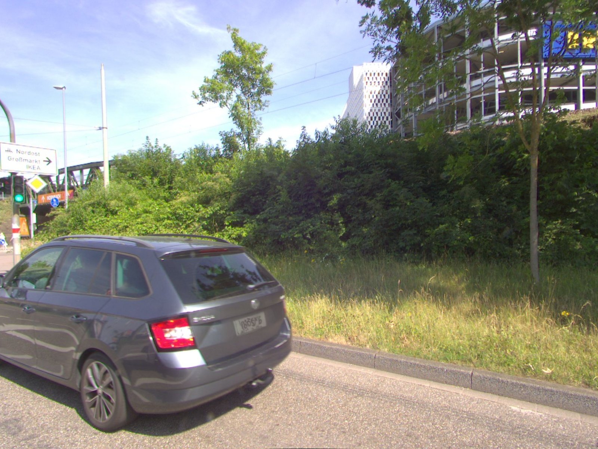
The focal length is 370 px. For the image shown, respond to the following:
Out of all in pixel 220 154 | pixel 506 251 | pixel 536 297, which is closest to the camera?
pixel 536 297

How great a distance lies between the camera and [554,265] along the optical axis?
8710 mm

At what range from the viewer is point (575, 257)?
8.59m

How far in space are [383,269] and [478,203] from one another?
3627mm

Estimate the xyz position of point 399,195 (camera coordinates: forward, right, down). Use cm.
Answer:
(1130, 311, -86)

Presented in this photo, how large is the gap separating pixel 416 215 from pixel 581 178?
15.3 ft

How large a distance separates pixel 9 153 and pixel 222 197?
21.5 ft

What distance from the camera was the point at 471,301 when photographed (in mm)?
6092

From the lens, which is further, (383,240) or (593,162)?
(593,162)

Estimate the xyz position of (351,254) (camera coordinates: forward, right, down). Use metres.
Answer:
(10.42, 1.49, 0.81)

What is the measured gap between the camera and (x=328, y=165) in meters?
12.9

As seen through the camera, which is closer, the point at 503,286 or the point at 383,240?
the point at 503,286

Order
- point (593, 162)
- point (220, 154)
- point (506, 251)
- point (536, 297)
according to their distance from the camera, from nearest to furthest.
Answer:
1. point (536, 297)
2. point (506, 251)
3. point (593, 162)
4. point (220, 154)

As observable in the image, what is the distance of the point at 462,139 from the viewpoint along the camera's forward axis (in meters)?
7.19

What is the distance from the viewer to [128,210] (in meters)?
17.0

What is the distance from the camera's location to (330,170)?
13.0m

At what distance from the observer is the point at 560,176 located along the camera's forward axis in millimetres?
10318

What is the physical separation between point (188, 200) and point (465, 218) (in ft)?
32.0

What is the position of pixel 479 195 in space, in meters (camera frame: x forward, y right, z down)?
(10.73, 5.33, -0.82)

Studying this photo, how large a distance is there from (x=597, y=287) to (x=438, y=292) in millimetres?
2906

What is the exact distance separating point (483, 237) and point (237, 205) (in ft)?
26.4

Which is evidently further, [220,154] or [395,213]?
[220,154]

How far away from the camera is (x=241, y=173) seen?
14.9 meters
